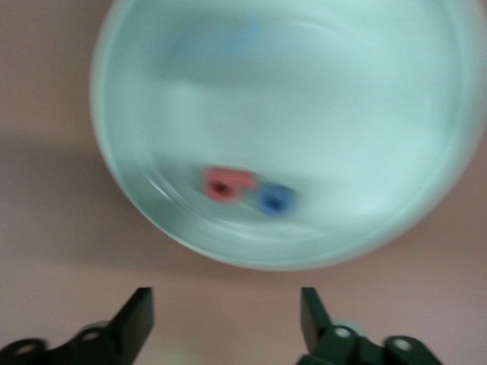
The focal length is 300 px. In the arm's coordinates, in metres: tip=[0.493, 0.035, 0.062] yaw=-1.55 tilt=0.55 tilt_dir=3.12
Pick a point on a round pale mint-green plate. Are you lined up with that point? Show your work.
Round pale mint-green plate: pixel (288, 114)
Spot straight below the gripper: (233, 219)
Offset right in the image: about 0.036 m
Offset up in the image: about 0.078 m
Image right, in the arm's axes = (cos(yaw), sin(yaw)) = (cos(-1.55), sin(-1.55)) = (0.021, -1.000)
Image up, in the arm's axes = (-sin(yaw), cos(yaw)) = (1.000, 0.021)
Move = offset right * image right + offset up * image up = 0.036 * (0.021, -1.000) + 0.078 * (1.000, 0.021) = (0.079, -0.034) m
Target = tip + move = (0.493, 0.035) + (0.079, -0.034) = (0.572, 0.001) m
Distance to move = sqrt(0.079^2 + (-0.034)^2) = 0.086 m
Lined up (within 0.02 m)? 0.086 >= 0.02, so no
